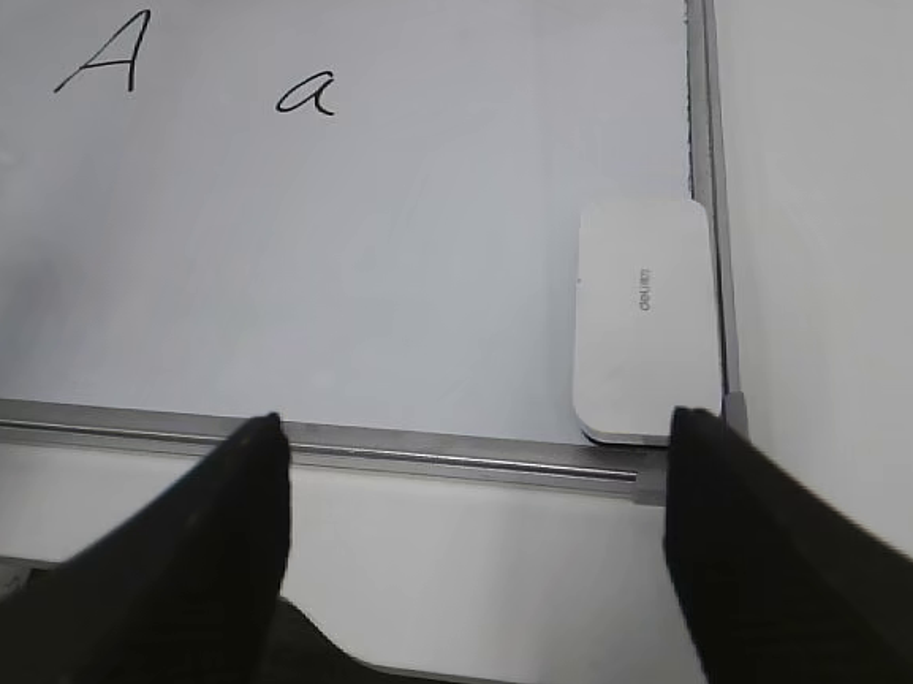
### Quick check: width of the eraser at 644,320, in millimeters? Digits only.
63

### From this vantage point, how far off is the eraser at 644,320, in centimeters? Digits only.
34.7

